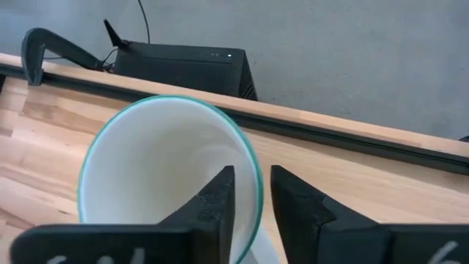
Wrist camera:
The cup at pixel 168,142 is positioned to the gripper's left.
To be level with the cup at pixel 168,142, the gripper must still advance 3.5cm.
